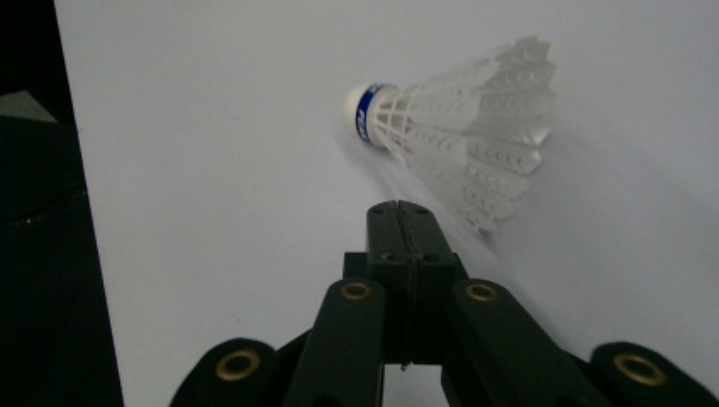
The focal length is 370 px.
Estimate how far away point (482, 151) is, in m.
0.151
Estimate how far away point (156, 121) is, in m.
0.210
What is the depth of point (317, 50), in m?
0.204
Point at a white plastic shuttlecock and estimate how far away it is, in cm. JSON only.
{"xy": [463, 124], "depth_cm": 11.1}
